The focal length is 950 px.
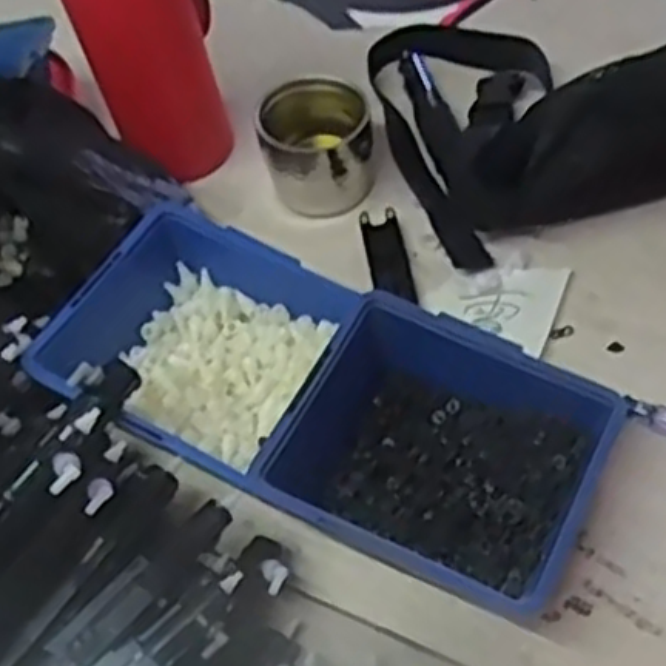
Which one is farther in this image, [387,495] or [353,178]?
[353,178]

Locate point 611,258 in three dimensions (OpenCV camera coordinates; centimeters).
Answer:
(15.7, -4.2, 53.3)

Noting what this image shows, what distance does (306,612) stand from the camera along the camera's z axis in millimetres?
440

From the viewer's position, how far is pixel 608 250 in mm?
534

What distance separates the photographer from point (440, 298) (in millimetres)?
544

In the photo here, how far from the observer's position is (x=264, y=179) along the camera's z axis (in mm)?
604

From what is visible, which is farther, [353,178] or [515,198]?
[353,178]

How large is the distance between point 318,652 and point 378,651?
0.092ft

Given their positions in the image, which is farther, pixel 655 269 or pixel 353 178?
pixel 353 178

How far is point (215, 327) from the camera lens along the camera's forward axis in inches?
20.66

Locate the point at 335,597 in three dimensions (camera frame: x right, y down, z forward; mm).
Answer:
(1, 125, 442)

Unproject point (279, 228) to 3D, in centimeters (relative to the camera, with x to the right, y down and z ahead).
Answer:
(-3.0, -6.1, 59.2)

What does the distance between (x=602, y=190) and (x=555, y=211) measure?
0.029m

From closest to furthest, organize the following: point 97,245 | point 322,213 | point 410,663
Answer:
point 410,663 → point 97,245 → point 322,213

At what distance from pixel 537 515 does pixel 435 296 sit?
6.40 inches

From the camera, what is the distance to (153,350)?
51.6cm

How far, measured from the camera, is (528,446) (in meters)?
0.446

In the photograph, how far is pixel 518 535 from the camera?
1.381 feet

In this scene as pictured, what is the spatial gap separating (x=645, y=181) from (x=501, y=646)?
0.928 ft

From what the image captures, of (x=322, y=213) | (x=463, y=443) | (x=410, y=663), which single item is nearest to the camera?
(x=410, y=663)

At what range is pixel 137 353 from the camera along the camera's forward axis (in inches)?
20.22

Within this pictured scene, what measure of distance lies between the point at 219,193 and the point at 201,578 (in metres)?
0.279

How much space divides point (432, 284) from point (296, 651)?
22.4cm
